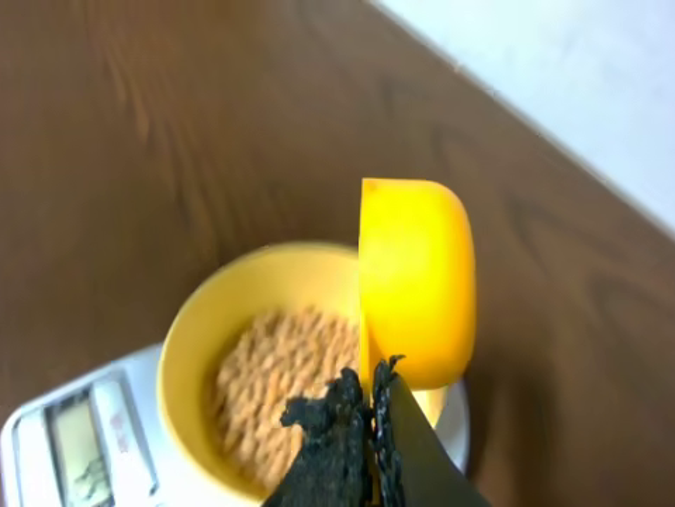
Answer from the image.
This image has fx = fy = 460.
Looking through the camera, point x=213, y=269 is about 32.0cm away.
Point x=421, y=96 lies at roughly 47.5cm from the camera.
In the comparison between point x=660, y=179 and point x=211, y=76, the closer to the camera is point x=660, y=179.
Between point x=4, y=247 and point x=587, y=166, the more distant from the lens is point x=587, y=166.
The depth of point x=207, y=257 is 32.7cm.
